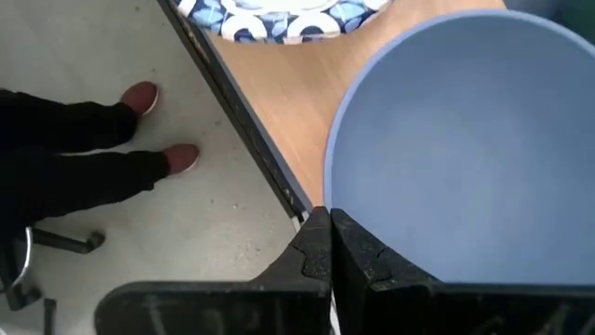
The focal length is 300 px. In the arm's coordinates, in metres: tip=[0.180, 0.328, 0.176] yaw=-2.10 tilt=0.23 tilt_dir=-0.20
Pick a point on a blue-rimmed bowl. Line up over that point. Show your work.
Blue-rimmed bowl: pixel (270, 21)
Spot straight below the gripper: (326, 169)
Error right in the image ≈ -0.032 m
Error up in the image ≈ 0.088 m
Image right, in the arm's axes = (cos(yaw), sin(yaw)) = (cos(-2.10), sin(-2.10)) = (-0.505, -0.863)
Image up, in the arm's axes = (-sin(yaw), cos(yaw)) = (0.863, -0.505)
Move = error right · image right + error up · image up = -0.032 · (-0.505, -0.863) + 0.088 · (0.863, -0.505) = (0.092, -0.017) m
New position = tip + move = (0.180, 0.328) + (0.092, -0.017) = (0.272, 0.311) m
Distance to move = √(0.092² + (-0.017)²) = 0.094 m
Lined up to begin with (within 0.02 m)? 0.094 ≥ 0.02, so no
